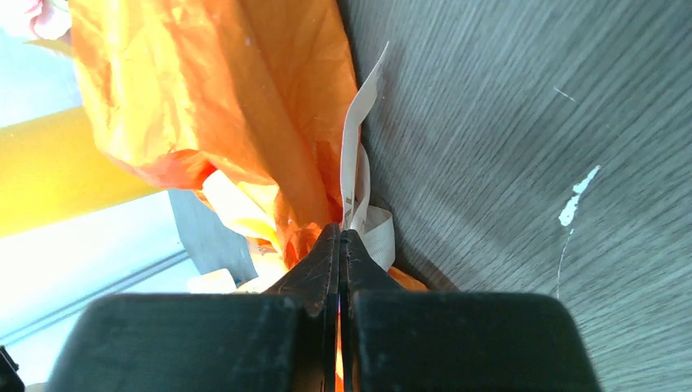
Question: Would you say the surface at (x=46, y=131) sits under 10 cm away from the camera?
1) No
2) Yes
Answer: 1

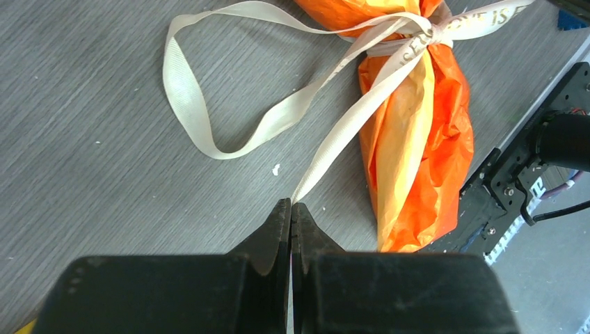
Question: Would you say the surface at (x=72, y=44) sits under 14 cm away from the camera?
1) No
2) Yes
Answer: 1

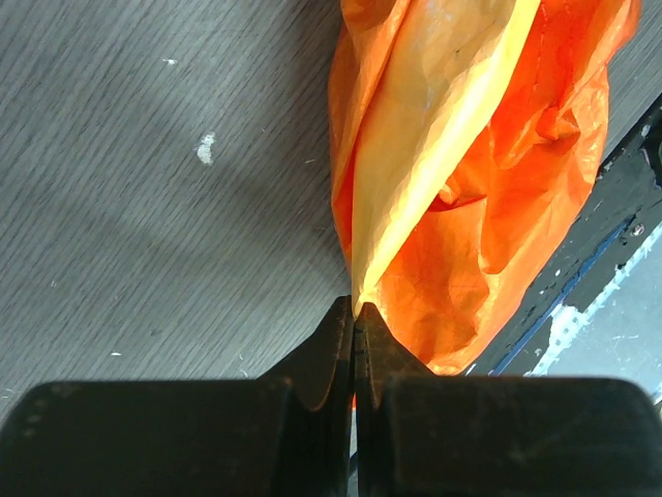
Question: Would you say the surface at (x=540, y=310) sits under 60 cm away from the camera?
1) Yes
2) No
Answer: 1

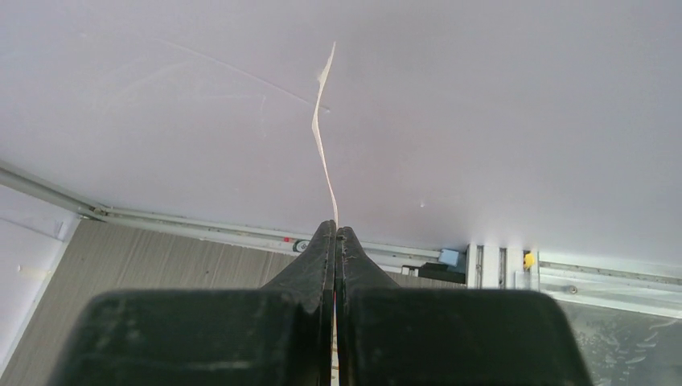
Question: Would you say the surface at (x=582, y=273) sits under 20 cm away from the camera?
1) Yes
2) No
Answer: 2

